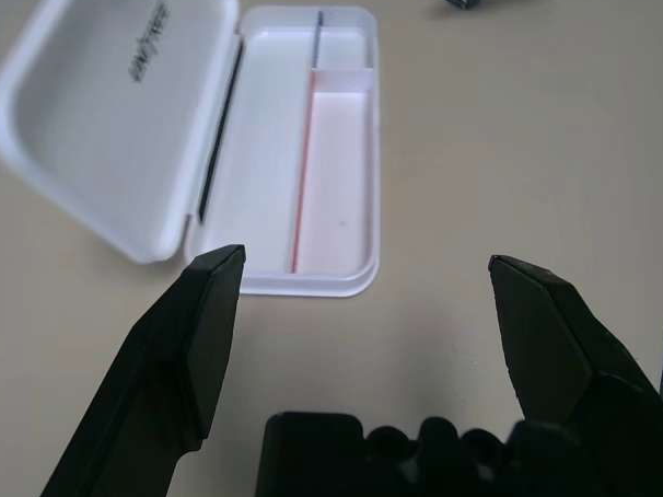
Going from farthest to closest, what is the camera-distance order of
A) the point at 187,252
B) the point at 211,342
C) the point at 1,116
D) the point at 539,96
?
the point at 539,96, the point at 187,252, the point at 1,116, the point at 211,342

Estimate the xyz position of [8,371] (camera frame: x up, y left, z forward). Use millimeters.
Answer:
(-51, 135, 180)

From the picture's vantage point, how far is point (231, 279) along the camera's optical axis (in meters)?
0.11

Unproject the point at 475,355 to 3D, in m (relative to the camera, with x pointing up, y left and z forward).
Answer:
(-0.044, -0.059, 0.176)

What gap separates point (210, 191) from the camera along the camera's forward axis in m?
0.22

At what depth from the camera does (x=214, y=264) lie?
10.3 cm

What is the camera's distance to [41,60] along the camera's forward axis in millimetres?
136

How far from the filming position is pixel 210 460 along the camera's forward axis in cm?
16.1

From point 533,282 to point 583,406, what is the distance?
1.16 inches

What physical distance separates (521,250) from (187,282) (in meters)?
0.16

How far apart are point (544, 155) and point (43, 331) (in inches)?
10.11

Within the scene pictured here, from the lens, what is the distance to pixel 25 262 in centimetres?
20.6

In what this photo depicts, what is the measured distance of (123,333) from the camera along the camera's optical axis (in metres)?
0.19

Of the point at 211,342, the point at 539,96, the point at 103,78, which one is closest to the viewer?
the point at 211,342

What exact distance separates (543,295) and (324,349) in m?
0.10

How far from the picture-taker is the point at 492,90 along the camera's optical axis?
0.826 feet

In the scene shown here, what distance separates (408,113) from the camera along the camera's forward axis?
0.794ft

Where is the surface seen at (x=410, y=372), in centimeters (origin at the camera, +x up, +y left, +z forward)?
(-5.0, -3.2, 17.3)

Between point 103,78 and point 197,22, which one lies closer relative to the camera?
point 103,78

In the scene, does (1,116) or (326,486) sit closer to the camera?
(326,486)

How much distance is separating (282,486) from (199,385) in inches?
1.27

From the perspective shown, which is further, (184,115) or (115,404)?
(184,115)

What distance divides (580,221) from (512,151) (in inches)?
1.98
